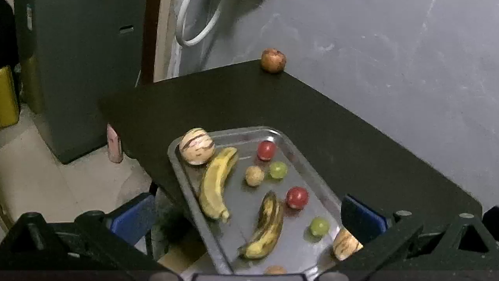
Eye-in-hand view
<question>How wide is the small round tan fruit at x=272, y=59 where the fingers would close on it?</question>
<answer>2.5 inches</answer>
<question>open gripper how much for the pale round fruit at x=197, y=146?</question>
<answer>1.9 inches</answer>
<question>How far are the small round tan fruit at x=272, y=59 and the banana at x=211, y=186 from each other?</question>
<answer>17.6 inches</answer>
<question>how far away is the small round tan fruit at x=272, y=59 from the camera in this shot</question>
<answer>28.0 inches</answer>
